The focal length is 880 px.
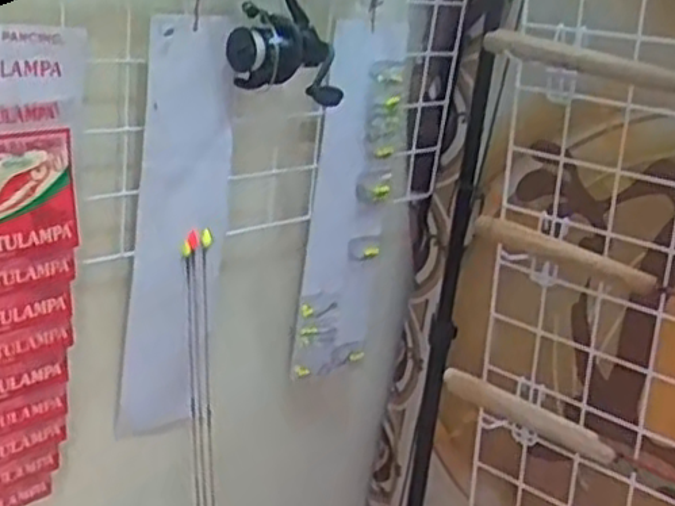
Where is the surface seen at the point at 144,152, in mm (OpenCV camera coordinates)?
(-170, -89, 776)

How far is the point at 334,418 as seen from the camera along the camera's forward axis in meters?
1.101

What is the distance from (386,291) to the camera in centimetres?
109.1

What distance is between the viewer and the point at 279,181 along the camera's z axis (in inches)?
36.26

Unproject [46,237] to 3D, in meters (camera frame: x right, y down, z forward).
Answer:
(-0.233, -0.013, 0.710)

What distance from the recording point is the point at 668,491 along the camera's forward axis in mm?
807

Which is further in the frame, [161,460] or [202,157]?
[161,460]

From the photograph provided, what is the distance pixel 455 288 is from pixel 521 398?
131 mm

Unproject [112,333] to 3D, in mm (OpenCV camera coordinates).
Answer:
(-211, 75, 832)

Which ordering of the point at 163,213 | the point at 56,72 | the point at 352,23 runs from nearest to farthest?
the point at 56,72 < the point at 163,213 < the point at 352,23

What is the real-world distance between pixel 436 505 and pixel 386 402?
0.475 feet

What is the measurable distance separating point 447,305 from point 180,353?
0.917ft

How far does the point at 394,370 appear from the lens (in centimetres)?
116.1

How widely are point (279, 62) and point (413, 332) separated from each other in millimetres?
461

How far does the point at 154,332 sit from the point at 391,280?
340mm

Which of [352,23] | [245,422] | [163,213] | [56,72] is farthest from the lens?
[245,422]

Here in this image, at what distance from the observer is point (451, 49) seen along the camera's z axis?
1.021 metres

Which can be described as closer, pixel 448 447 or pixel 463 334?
pixel 463 334

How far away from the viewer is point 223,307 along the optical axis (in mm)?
1025

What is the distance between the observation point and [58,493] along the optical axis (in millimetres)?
839

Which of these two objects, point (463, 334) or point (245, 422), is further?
point (245, 422)

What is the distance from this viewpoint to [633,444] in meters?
0.824

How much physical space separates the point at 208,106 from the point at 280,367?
0.355m
